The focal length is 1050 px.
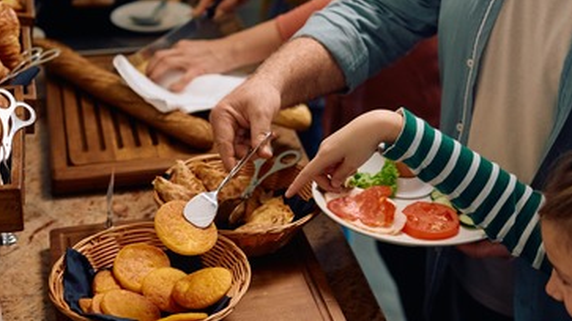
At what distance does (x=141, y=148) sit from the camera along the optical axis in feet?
6.53

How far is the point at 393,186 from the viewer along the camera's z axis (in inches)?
68.4

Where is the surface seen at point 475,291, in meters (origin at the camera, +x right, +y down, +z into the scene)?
(0.35, 0.24, 1.95)

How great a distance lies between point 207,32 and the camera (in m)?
2.56

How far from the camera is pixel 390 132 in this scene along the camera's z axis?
1487 mm

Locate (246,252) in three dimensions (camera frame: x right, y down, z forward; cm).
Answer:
(-6, 14, 160)

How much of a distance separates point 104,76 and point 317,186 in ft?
2.30

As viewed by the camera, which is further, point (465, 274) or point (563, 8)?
point (465, 274)

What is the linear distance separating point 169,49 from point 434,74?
60cm

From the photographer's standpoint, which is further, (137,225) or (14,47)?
(14,47)

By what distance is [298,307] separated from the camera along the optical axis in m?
1.52

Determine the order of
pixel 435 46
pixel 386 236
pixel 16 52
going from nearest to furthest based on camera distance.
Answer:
pixel 386 236, pixel 16 52, pixel 435 46

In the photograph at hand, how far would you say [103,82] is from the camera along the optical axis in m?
2.14

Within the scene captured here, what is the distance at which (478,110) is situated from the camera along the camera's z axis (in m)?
1.80

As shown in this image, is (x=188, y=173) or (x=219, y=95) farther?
(x=219, y=95)

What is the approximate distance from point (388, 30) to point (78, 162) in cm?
62

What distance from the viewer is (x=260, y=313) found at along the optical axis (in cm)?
151

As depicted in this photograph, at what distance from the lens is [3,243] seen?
5.63 ft

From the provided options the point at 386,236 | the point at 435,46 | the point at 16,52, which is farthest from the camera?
the point at 435,46

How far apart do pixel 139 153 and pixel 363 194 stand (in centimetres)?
50

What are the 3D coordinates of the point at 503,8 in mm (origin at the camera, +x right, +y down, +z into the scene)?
(361, -253, 1732)

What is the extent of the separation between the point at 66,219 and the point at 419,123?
0.67 metres

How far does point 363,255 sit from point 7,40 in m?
2.14
